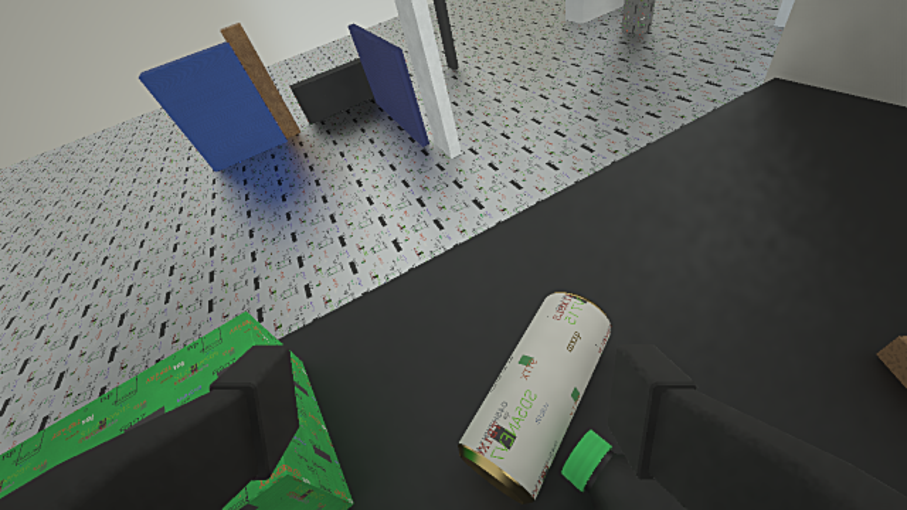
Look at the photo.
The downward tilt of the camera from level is 45 degrees.
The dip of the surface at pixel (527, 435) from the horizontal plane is 28 degrees.
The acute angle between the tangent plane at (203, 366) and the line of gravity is 90 degrees.
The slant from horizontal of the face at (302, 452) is 90 degrees.
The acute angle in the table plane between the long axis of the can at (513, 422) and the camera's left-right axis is 55 degrees.
